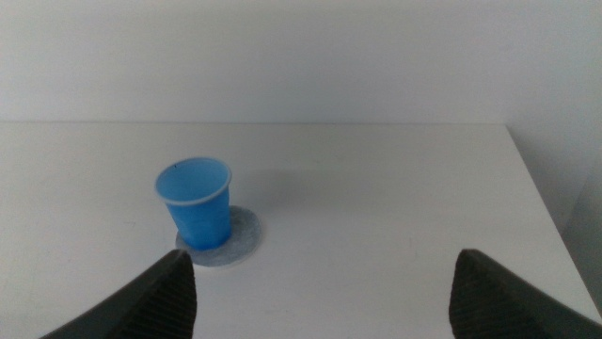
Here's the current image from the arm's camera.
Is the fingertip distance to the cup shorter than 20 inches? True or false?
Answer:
true
